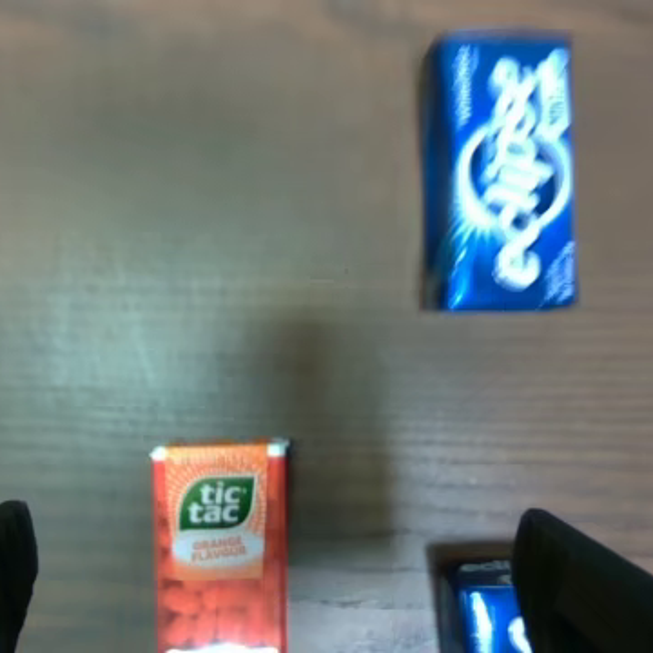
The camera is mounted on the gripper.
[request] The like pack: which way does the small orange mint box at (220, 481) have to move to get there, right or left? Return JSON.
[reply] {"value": "right"}
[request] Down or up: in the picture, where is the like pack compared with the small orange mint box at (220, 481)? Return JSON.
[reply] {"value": "up"}
